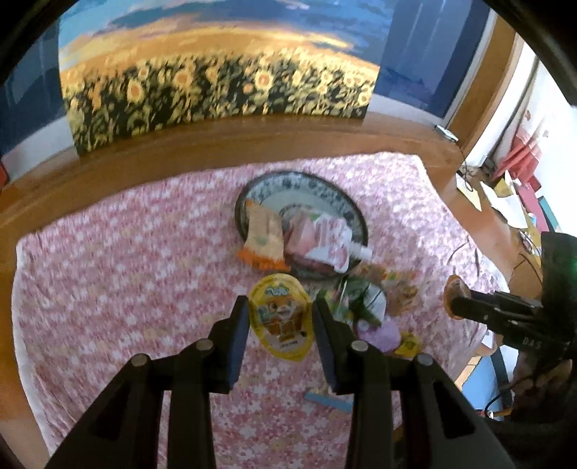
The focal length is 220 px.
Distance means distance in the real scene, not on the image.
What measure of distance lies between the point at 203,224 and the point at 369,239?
0.221m

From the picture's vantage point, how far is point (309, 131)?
0.977 feet

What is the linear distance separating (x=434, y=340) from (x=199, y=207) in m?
0.342

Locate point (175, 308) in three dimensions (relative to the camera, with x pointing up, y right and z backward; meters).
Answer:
(-0.063, -0.103, -0.197)

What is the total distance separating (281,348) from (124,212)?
0.250m

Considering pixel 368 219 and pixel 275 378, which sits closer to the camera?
pixel 275 378

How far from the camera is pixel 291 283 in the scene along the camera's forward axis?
0.389 feet

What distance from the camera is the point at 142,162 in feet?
0.728

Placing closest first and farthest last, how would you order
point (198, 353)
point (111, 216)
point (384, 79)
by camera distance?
point (198, 353) → point (111, 216) → point (384, 79)

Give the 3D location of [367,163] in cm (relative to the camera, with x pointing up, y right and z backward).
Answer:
(15.4, 16.6, -37.0)

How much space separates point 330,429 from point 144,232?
0.291 meters

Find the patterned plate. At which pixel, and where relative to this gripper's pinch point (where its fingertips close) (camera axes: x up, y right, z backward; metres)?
(324, 188), offset (0.122, 0.069, -0.191)

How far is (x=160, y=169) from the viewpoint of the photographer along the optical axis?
242mm

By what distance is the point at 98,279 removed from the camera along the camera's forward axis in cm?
19.1

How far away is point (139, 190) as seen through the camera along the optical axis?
0.238m

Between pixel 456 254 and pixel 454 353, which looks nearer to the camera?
pixel 454 353

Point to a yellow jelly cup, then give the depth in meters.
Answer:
(282, 316), 0.113 meters

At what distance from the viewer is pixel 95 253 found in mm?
205

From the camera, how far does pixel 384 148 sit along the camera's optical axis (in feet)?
1.272
